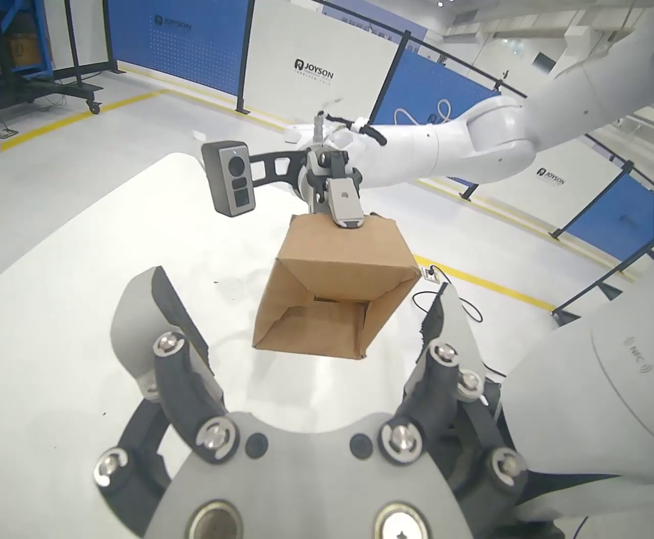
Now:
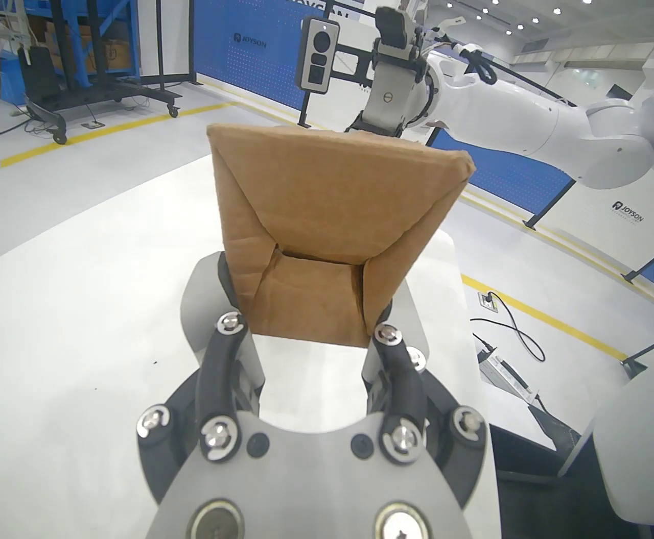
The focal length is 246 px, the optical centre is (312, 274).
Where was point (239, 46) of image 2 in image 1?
[162, 29]
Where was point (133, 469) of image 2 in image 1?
[102, 508]
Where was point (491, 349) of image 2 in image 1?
hidden
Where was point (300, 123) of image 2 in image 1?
[238, 109]
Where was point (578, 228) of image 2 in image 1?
[508, 195]
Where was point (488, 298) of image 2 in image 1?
[431, 271]
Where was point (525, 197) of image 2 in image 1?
hidden
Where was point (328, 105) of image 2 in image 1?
[263, 89]
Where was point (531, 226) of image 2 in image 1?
[467, 198]
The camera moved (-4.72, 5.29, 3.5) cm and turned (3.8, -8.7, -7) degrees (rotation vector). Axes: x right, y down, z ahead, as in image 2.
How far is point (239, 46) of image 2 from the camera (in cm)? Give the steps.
Match in image 1: (162, 29)
Lens distortion: too large to triangulate
Estimated depth ≈ 252.0 cm
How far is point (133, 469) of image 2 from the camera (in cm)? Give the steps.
Match in image 1: (102, 508)
Lens distortion: too large to triangulate
Estimated depth ≈ 16.9 cm
